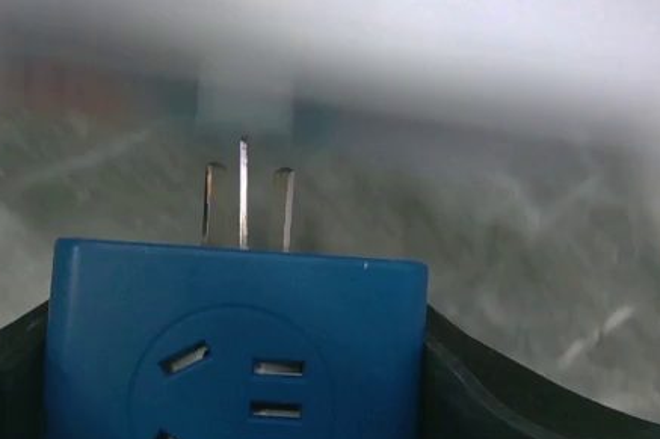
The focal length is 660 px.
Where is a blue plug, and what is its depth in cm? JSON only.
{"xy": [233, 355], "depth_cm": 10.1}
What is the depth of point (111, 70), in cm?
20.9
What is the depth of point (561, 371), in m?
0.188
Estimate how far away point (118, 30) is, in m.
0.209
